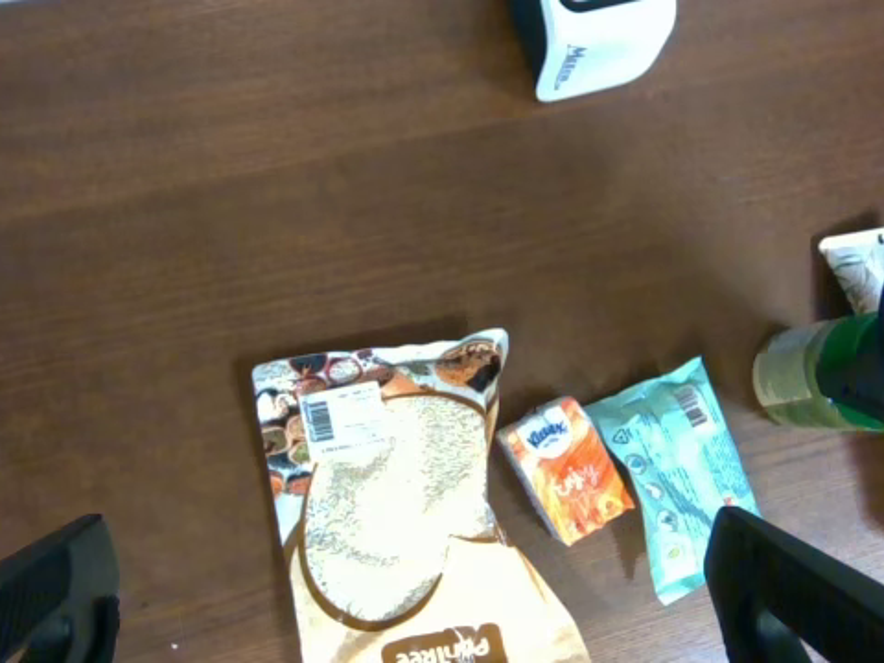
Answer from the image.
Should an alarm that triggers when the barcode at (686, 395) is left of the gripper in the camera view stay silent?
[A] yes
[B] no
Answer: A
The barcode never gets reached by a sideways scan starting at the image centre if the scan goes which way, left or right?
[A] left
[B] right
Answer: A
